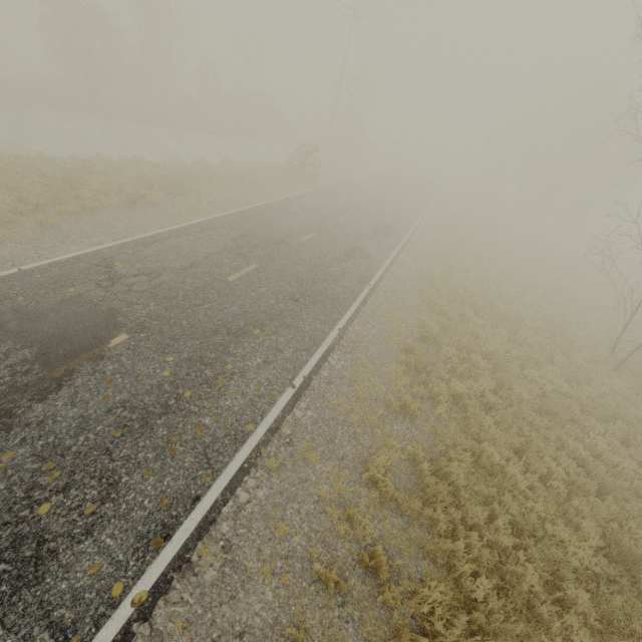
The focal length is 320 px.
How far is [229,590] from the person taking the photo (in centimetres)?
434

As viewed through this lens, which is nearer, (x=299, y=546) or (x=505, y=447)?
(x=299, y=546)

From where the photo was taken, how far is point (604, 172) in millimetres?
34375

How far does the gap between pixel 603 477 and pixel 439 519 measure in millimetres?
5027

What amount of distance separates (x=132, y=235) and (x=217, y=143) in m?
20.7

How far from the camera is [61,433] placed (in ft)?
16.5

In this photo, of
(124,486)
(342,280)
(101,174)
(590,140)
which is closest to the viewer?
(124,486)

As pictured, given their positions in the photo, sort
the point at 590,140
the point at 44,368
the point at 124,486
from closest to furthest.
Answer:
the point at 124,486
the point at 44,368
the point at 590,140

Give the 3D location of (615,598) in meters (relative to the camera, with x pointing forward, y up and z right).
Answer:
(5.38, -4.65, 4.94)

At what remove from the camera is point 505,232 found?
29812mm

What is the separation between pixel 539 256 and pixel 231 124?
3186 centimetres

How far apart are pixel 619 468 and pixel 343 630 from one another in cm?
826

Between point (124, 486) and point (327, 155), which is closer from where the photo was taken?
point (124, 486)

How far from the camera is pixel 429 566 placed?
5.36 meters

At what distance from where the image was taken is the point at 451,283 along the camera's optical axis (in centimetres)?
1480

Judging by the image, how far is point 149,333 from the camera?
7211 mm

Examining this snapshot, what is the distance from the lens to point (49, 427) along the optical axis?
506cm

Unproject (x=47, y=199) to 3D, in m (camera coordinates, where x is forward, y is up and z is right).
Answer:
(11.30, 4.29, -9.62)

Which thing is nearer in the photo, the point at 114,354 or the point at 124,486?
the point at 124,486

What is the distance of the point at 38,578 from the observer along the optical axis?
148 inches
